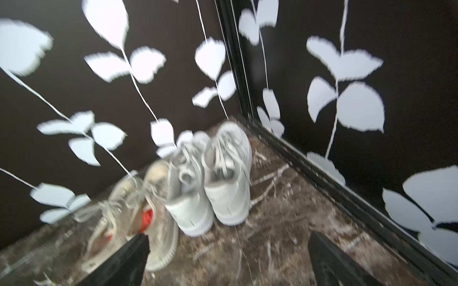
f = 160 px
Robot self-check: advance 40 cm in gripper direction; still short of the shoe near [226, 156]? (yes/no)
Answer: No.
